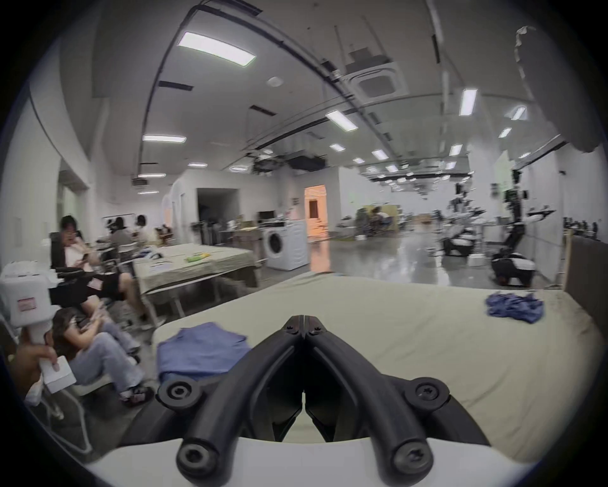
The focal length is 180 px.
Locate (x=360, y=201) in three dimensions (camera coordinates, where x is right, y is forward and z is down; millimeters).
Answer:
(2637, 7995, -1953)

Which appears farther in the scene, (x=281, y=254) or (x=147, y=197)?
(x=147, y=197)

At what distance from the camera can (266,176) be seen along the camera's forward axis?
309.89 inches

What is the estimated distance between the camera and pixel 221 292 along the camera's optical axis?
2.163m

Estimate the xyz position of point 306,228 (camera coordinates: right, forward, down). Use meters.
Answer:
(0.045, 3.285, -0.286)

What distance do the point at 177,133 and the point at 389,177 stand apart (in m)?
9.823

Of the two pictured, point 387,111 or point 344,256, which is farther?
point 387,111

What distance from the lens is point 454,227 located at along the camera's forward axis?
297.0 centimetres

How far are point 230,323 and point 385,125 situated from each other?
29.595ft

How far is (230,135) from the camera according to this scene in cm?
693.7

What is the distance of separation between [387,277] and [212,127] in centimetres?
822.4

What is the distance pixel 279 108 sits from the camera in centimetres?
555.1

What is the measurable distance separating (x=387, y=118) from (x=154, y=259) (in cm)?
876.0

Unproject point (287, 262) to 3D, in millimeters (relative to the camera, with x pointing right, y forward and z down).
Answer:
(-278, 2963, 312)

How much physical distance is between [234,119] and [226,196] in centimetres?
335.5

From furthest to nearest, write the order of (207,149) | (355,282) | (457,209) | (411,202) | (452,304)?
(207,149) → (411,202) → (457,209) → (355,282) → (452,304)

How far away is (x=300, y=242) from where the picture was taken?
3161 millimetres

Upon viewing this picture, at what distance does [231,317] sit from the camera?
711mm

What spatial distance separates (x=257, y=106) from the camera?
523.7cm

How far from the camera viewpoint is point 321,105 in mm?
5269

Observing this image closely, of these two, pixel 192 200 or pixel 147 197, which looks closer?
pixel 192 200

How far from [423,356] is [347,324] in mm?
307

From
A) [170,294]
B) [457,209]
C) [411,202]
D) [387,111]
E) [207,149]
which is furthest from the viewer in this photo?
[207,149]
